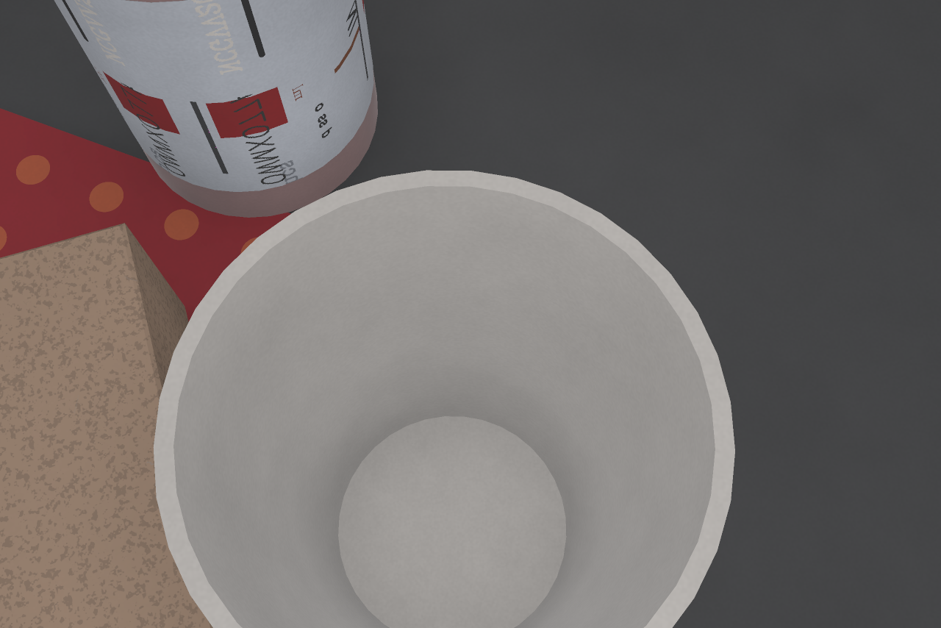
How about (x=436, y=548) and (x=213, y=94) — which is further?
(x=436, y=548)

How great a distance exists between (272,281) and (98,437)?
0.195 ft

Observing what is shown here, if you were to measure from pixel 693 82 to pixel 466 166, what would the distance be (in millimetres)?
73

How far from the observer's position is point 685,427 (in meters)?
0.16

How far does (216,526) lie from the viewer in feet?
0.52

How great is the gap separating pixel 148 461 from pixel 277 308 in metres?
0.05

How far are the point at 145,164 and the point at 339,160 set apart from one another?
0.188ft

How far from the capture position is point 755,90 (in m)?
0.29

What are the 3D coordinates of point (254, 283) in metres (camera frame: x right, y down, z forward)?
(-0.036, -0.005, 0.163)

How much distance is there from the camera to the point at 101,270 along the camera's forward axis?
211 millimetres

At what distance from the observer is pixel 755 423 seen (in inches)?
10.06

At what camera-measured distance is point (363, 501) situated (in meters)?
0.24

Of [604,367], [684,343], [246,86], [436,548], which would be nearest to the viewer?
[684,343]

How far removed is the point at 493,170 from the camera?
0.924 feet

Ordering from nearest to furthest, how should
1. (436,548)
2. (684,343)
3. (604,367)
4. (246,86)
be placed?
(684,343)
(604,367)
(246,86)
(436,548)

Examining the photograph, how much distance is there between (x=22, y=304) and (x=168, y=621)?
0.243ft

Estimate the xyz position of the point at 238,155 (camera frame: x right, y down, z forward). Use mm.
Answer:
(-57, -39, 242)

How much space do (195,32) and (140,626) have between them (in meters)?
0.12

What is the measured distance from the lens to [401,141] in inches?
11.21

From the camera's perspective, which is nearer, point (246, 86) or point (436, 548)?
point (246, 86)

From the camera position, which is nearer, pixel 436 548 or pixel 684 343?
pixel 684 343

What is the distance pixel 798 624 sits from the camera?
238 millimetres

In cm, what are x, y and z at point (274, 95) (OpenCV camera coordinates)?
(-4.4, -4.9, 22.5)
